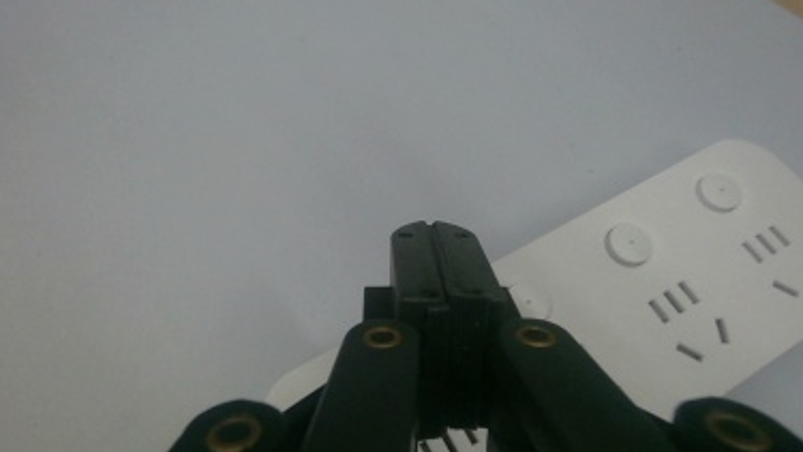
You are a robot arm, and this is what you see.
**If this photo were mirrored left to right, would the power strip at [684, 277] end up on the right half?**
no

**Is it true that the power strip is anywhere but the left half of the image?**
yes

